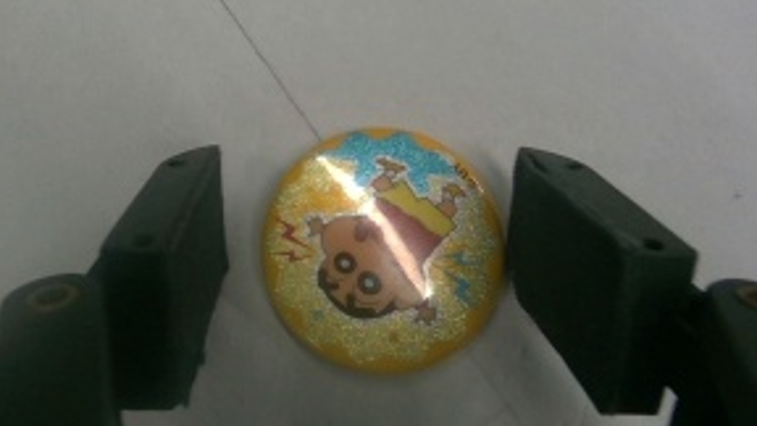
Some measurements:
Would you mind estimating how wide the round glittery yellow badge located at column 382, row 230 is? 4.2 centimetres
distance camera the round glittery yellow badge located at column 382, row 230 10.1 centimetres
